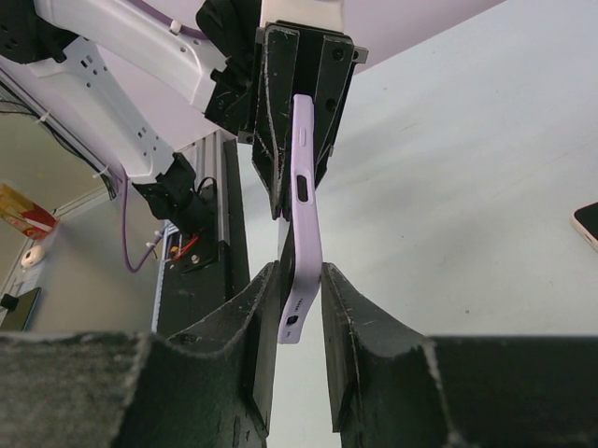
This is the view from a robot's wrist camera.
1. How far away does the spot at pixel x=30, y=200 sit from the point where this was shot in mm? Answer in a sentence.
As far as I can tell, the spot at pixel x=30, y=200 is 876 millimetres from the camera.
2. Can you estimate how far the spot at pixel x=151, y=314 is from the spot at pixel x=272, y=72 in mm? Answer in a sentence.
Taking depth into account, the spot at pixel x=272, y=72 and the spot at pixel x=151, y=314 are 468 millimetres apart.
3. What distance separates the spot at pixel x=41, y=361 from the spot at pixel x=30, y=200 in mm? Answer in a sentence.
Taking depth into account, the spot at pixel x=41, y=361 and the spot at pixel x=30, y=200 are 1061 millimetres apart.
4. Which is nearer in depth, the spot at pixel x=231, y=161 or the spot at pixel x=84, y=72? Answer in a sentence.
Looking at the spot at pixel x=231, y=161 and the spot at pixel x=84, y=72, what sits nearer the lens is the spot at pixel x=84, y=72.
